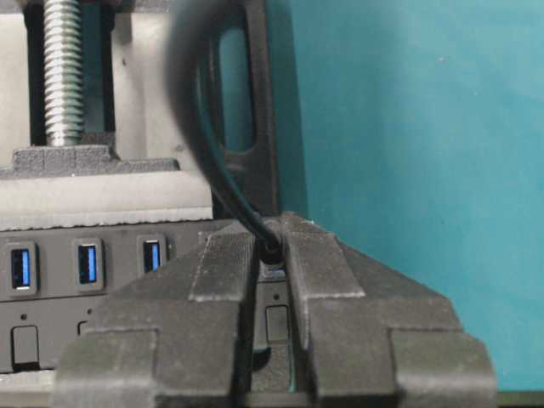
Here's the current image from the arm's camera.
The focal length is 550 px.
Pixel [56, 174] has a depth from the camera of 19 centimeters.
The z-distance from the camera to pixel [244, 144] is 25 centimeters.
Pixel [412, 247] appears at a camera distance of 25 centimeters.
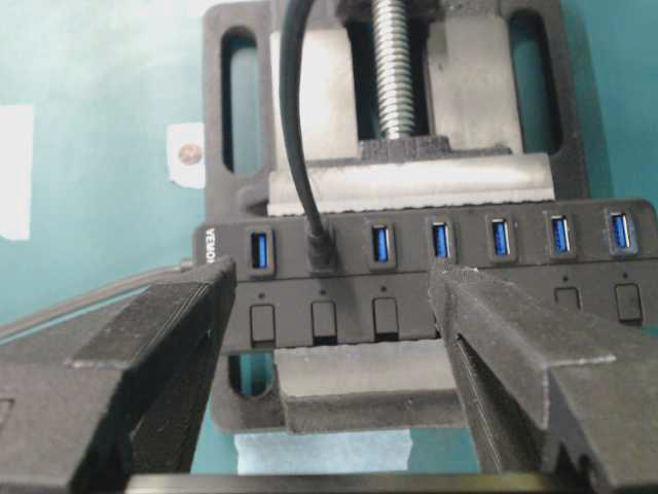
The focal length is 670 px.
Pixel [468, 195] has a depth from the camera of 23 centimeters.
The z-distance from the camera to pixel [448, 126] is 27 centimeters.
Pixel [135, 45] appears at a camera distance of 30 centimeters.
